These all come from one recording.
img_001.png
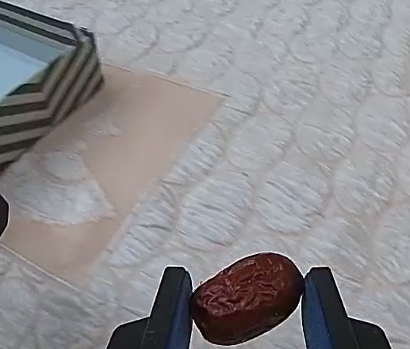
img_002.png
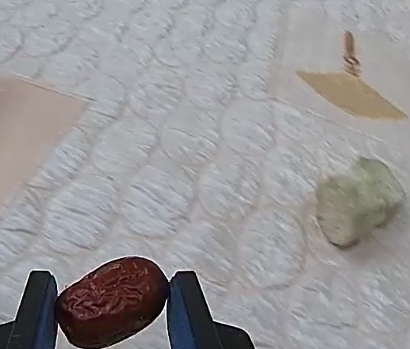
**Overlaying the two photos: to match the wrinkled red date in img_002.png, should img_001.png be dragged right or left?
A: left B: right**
A: left

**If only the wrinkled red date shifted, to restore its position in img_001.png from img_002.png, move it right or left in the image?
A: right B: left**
A: right

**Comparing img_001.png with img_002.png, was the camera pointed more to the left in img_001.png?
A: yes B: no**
A: yes

